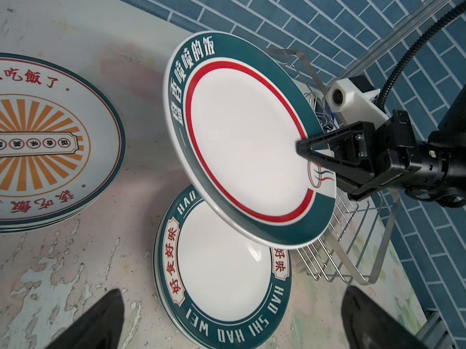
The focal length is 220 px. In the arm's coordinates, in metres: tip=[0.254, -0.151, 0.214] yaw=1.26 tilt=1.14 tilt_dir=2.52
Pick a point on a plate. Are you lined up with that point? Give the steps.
Plate: pixel (246, 142)
Going straight down, the gripper lands at: (117, 315)
Error right in the picture ≈ 0.048 m
Error up in the picture ≈ 0.127 m
Picture right, in the arm's axes = (cos(yaw), sin(yaw)) = (cos(1.26), sin(1.26)) = (0.306, 0.952)
Picture up, in the arm's axes = (-sin(yaw), cos(yaw)) = (-0.952, 0.306)
Move = error right · picture right + error up · picture up = 0.048 · (0.306, 0.952) + 0.127 · (-0.952, 0.306) = (-0.106, 0.085) m
Target = tip + move = (0.254, -0.151) + (-0.106, 0.085) = (0.148, -0.066) m
Length of the move = √((-0.106)² + 0.085²) = 0.136 m
Lined up (within 0.02 m)? 0.136 ≥ 0.02, so no
